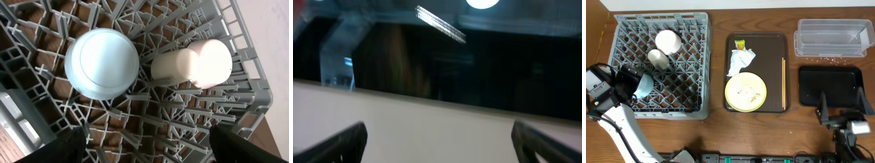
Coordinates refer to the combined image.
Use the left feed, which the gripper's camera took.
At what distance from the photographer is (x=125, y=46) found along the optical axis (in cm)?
22.1

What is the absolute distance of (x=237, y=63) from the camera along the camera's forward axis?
423mm

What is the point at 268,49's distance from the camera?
44.3 centimetres

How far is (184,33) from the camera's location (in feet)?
1.28

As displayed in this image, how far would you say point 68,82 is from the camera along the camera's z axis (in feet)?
0.89

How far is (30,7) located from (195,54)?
300 millimetres

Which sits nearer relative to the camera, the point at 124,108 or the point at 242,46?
the point at 124,108

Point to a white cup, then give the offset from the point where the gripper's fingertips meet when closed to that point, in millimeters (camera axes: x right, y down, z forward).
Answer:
(174, 68), offset (52, -59, 171)

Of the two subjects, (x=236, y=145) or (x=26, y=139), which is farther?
(x=26, y=139)

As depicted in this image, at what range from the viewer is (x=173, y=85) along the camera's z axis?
35.1 cm

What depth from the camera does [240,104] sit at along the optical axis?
1.193 feet

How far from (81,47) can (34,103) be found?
5.25 inches

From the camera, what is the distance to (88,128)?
27.5 centimetres

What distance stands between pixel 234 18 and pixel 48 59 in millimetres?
445

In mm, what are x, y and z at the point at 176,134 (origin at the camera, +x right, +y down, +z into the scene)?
(75, 128, 356)

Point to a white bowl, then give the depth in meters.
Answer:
(212, 61), 0.310 meters

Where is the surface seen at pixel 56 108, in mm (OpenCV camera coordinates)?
(-158, 47, 257)

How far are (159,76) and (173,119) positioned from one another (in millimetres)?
113

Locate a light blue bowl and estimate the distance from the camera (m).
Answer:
(101, 63), 0.205 m
